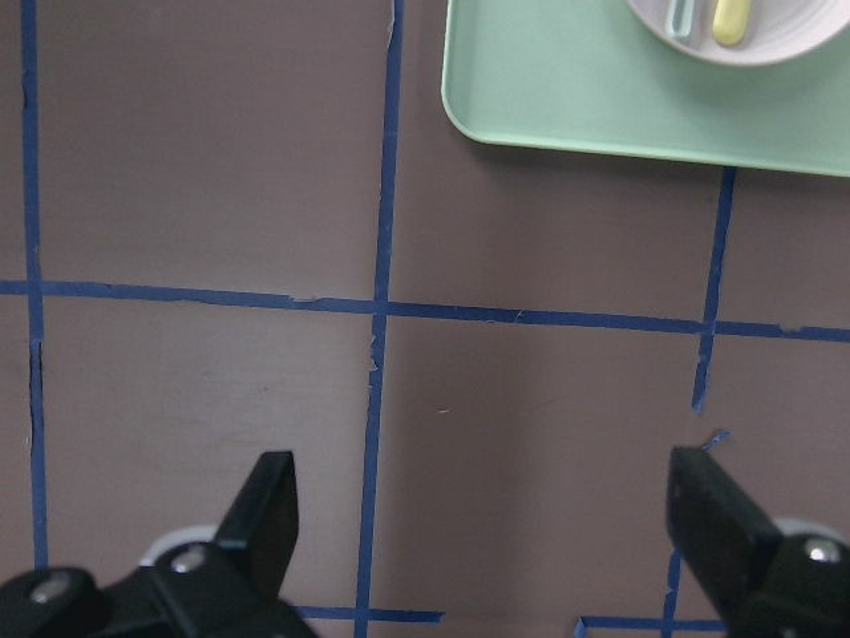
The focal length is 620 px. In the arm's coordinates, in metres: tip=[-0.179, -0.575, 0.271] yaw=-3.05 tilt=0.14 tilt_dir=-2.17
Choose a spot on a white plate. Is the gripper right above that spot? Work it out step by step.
White plate: pixel (786, 27)
Where the gripper would land: (425, 333)
Offset right in the image: about 0.244 m
Offset up in the image: about 0.205 m
Image right, in the arm's axes = (cos(yaw), sin(yaw)) = (cos(-3.05), sin(-3.05)) = (-0.996, -0.091)
Image up, in the arm's axes = (-sin(yaw), cos(yaw)) = (0.091, -0.996)
Move = offset right * image right + offset up * image up = 0.244 * (-0.996, -0.091) + 0.205 * (0.091, -0.996) = (-0.224, -0.226) m
Target = tip + move = (-0.179, -0.575) + (-0.224, -0.226) = (-0.403, -0.801) m
Distance to move = sqrt((-0.224)^2 + (-0.226)^2) = 0.318 m
Lined up (within 0.02 m)? 0.318 >= 0.02, so no
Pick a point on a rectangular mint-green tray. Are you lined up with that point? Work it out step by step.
Rectangular mint-green tray: pixel (547, 73)
Where the gripper would land: (425, 333)
Offset right in the image: about 0.083 m
Offset up in the image: about 0.175 m
Image right, in the arm's axes = (cos(yaw), sin(yaw)) = (cos(-3.05), sin(-3.05)) = (-0.996, -0.091)
Image up, in the arm's axes = (-sin(yaw), cos(yaw)) = (0.091, -0.996)
Move = offset right * image right + offset up * image up = 0.083 * (-0.996, -0.091) + 0.175 * (0.091, -0.996) = (-0.067, -0.182) m
Target = tip + move = (-0.179, -0.575) + (-0.067, -0.182) = (-0.246, -0.757) m
Distance to move = sqrt((-0.067)^2 + (-0.182)^2) = 0.194 m
Lined up (within 0.02 m)? 0.194 >= 0.02, so no
